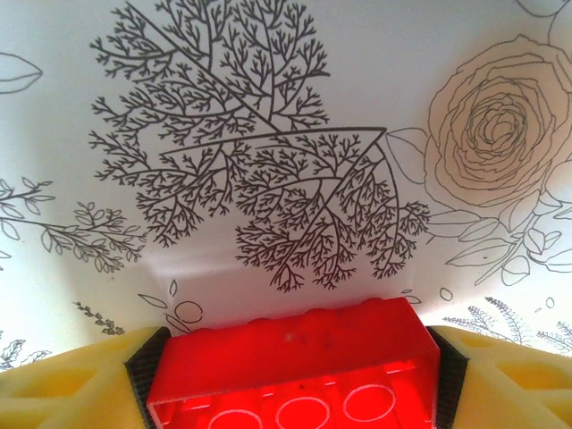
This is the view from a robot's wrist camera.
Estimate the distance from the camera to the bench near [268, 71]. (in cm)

7.1

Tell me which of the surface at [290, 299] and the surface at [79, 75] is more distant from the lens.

surface at [290, 299]

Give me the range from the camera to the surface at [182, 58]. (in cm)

6.9

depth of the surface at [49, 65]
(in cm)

6.7

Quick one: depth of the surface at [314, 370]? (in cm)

7.7

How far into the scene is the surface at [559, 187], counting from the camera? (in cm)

8.9

